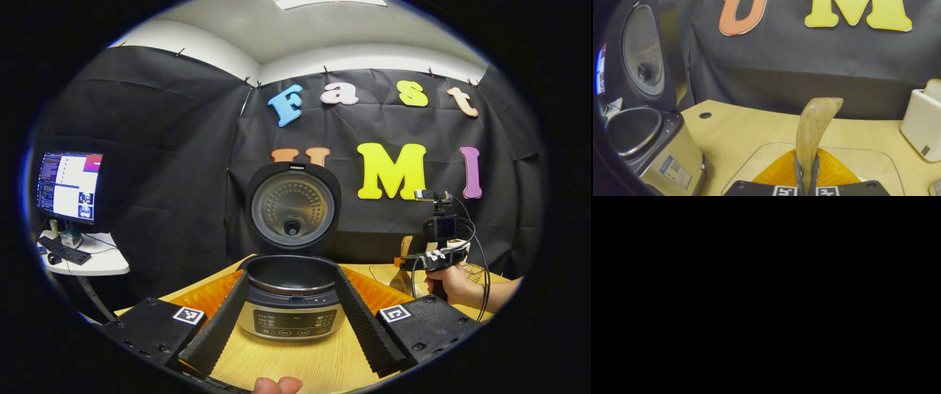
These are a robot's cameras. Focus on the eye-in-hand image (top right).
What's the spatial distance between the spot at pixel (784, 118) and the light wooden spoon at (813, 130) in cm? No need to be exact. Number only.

41

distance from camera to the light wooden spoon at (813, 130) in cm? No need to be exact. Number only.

11

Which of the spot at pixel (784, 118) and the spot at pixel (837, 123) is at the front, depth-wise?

spot at pixel (837, 123)

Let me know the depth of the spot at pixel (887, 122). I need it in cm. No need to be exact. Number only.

38

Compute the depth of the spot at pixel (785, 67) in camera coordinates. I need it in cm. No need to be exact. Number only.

51

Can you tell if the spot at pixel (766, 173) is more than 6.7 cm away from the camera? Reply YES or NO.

YES.

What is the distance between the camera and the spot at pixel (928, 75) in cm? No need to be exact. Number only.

23

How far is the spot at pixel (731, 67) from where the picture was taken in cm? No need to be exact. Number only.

66

